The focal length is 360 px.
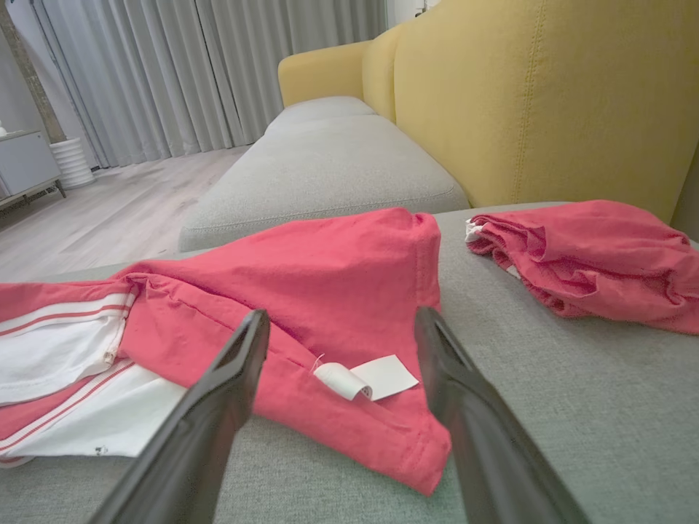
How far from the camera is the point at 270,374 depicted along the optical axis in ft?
0.62

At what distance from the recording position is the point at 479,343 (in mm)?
232

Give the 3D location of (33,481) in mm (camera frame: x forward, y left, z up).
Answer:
(174, 172, -119)

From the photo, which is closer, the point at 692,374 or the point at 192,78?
the point at 692,374

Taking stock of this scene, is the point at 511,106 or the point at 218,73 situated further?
the point at 218,73

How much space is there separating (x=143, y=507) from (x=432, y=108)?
998 millimetres

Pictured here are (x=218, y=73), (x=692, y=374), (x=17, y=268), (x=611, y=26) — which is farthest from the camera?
(x=218, y=73)

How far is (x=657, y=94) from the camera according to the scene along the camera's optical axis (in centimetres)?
50.9

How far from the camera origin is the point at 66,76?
323.9cm

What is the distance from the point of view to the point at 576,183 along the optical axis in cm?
56.4

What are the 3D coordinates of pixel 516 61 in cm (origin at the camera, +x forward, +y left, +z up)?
(52.8, -23.4, 28.1)

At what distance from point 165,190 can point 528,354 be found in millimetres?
2596

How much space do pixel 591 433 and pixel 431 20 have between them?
1.04 metres

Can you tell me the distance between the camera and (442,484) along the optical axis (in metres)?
0.16

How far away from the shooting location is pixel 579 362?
0.21 meters

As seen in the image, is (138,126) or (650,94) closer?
(650,94)

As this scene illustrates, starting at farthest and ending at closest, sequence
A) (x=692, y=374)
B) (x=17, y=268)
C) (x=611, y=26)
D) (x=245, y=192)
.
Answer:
(x=17, y=268) → (x=245, y=192) → (x=611, y=26) → (x=692, y=374)

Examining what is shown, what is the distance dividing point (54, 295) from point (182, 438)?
307 mm

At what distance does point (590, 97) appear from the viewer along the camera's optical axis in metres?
0.51

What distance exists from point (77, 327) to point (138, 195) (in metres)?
2.48

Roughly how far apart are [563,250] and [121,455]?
285 millimetres

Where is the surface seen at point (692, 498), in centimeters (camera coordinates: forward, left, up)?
(14.4, -14.9, -10.2)

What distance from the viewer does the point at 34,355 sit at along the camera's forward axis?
0.24 m
